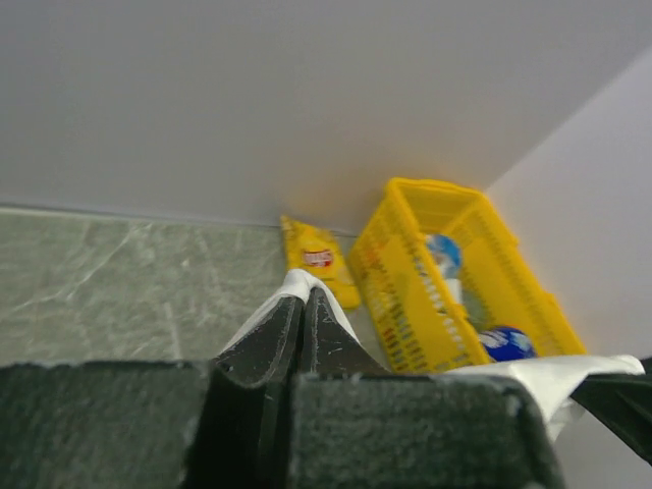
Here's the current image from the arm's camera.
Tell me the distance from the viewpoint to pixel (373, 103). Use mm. 655 mm.
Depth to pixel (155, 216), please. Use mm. 743 mm.
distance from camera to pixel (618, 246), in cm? 73.0 cm.
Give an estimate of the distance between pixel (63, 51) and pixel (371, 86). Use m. 0.411 m.
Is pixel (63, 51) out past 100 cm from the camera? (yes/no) No.
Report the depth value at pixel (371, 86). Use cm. 62.2 cm.
